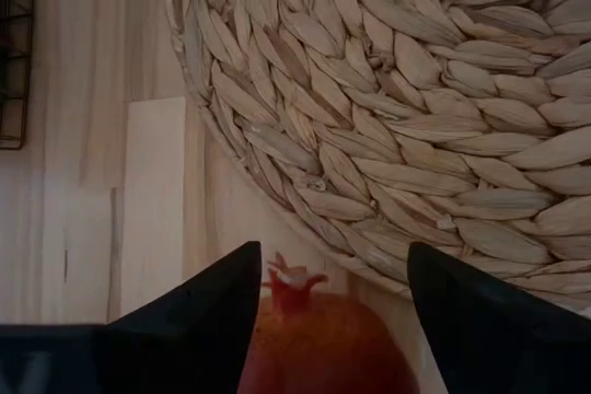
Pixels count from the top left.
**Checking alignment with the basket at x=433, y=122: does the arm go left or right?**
right

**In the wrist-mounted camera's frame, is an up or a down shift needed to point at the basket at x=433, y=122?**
up

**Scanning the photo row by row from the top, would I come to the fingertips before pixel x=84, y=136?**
no

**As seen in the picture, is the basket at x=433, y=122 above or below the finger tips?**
above

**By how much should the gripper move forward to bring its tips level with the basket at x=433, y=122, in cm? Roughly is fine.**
5 cm

